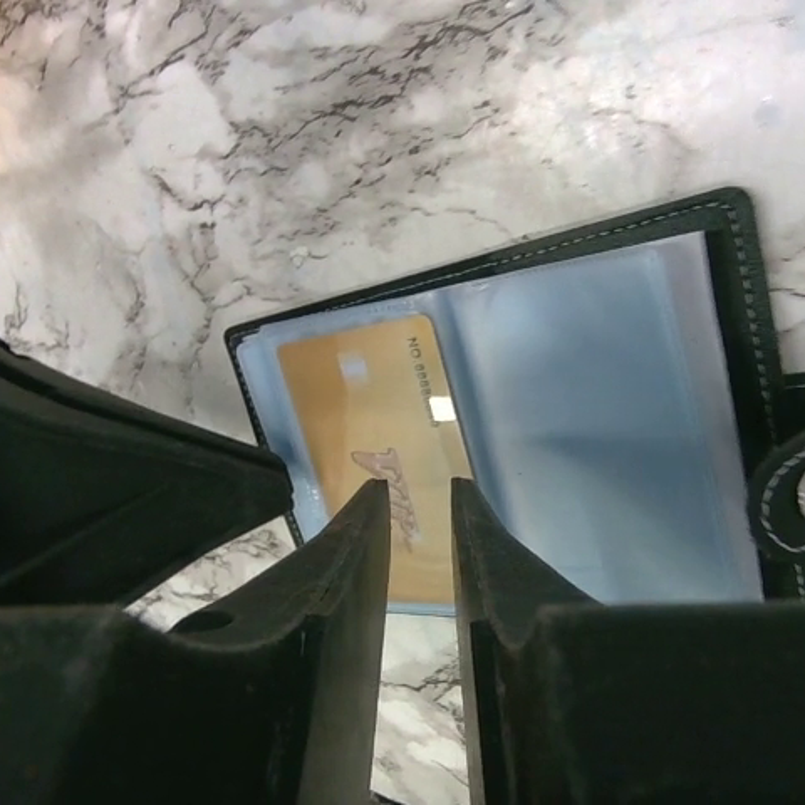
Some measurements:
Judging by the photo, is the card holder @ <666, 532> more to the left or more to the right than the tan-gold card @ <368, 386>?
right
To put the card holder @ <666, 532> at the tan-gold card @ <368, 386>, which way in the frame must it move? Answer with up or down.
up
